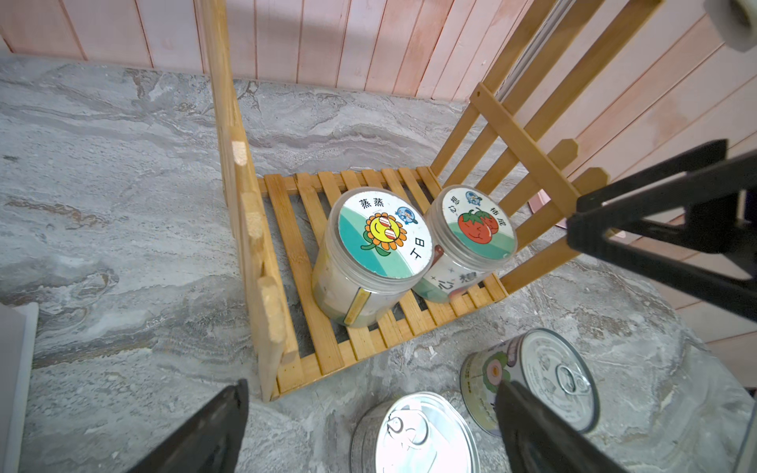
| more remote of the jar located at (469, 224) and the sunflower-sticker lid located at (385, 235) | The jar |
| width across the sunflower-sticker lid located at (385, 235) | 7.3 centimetres |
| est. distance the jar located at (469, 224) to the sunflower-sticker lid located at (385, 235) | 8.4 centimetres |
